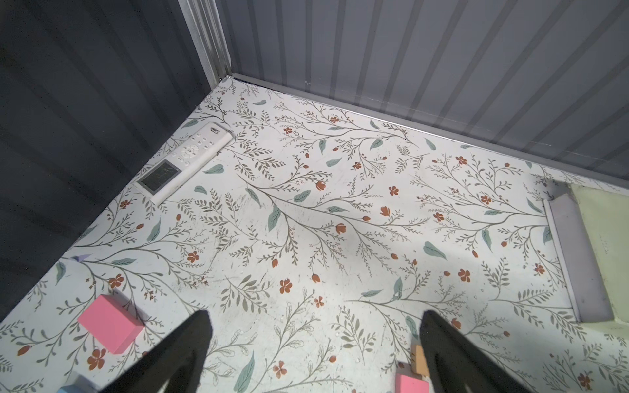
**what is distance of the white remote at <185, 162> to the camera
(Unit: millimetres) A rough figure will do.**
342 millimetres

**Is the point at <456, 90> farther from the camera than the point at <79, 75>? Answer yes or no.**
yes

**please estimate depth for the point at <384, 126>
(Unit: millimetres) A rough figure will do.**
422 millimetres

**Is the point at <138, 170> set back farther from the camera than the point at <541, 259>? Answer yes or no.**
yes

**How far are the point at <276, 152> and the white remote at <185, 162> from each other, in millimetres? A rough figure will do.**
141 millimetres

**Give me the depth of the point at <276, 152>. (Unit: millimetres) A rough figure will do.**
382 millimetres

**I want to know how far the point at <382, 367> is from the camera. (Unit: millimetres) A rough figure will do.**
240 millimetres

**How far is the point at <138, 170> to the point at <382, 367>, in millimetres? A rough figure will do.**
487 millimetres

